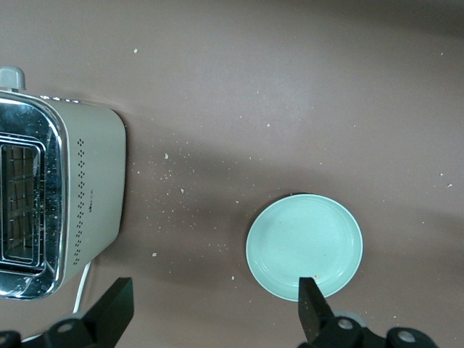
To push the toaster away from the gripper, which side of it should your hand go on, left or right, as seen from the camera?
right
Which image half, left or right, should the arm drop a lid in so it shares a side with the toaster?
left
